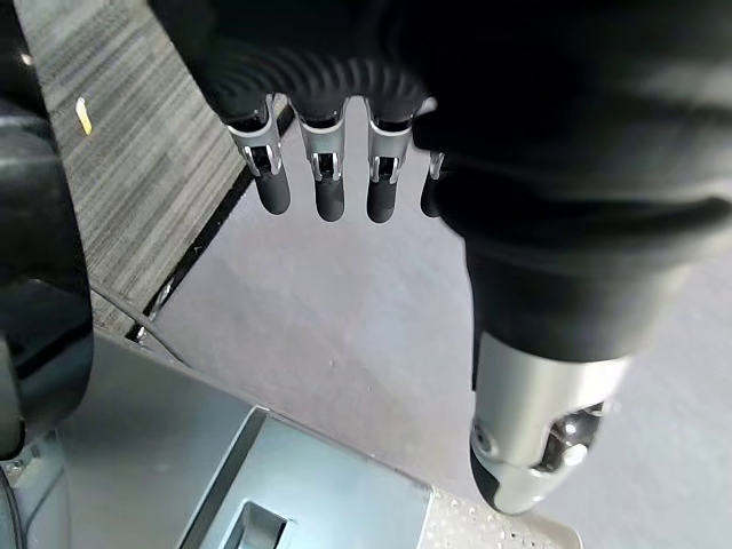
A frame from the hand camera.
Question: How far is the point at column 376, row 464 from me, looking through this camera? Answer in centimetres. No need to be exact. Number only.
Answer: 26

Question: What's the depth to the point at column 108, row 187? Answer in centimetres. No need to be exact. Number only.
Answer: 68

Question: The point at column 342, row 71 is less than 8 cm from camera, true?
Answer: Yes

